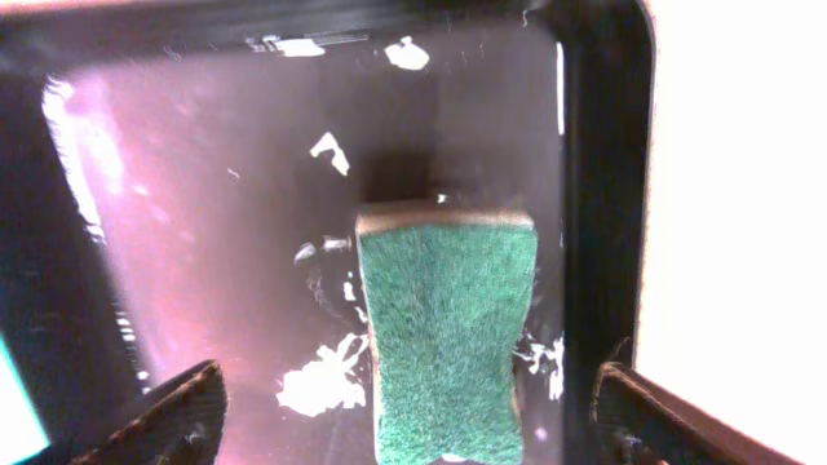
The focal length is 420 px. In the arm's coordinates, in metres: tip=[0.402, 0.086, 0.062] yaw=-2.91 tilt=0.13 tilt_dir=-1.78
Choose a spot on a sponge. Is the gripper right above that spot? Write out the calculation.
Sponge: at (446, 258)
Where the gripper would land: (404, 313)
Offset right in the picture ≈ 0.012 m
Offset up in the picture ≈ 0.017 m
Picture right, in the arm's axes = (cos(yaw), sin(yaw)) = (cos(-2.91), sin(-2.91)) = (-0.973, -0.230)
Picture up, in the arm's axes = (-sin(yaw), cos(yaw)) = (0.230, -0.973)
Move = offset right × picture right + offset up × picture up = 0.012 × (-0.973, -0.230) + 0.017 × (0.230, -0.973) = (-0.008, -0.019) m
Goal = tip + move = (0.402, 0.086) + (-0.008, -0.019) = (0.394, 0.067) m
Distance to move = √((-0.008)² + (-0.019)²) = 0.021 m
Lined up (within 0.02 m)? 0.021 ≥ 0.02, so no
